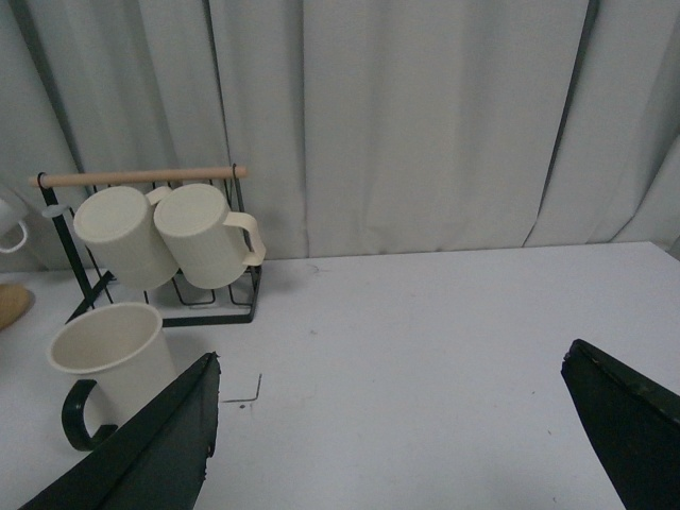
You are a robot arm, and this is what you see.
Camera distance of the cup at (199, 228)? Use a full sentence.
From the viewpoint of this photo, the cup at (199, 228) is 41.6 cm away.
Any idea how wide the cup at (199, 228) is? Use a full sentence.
Width-wise, the cup at (199, 228) comes in at 8.6 cm.
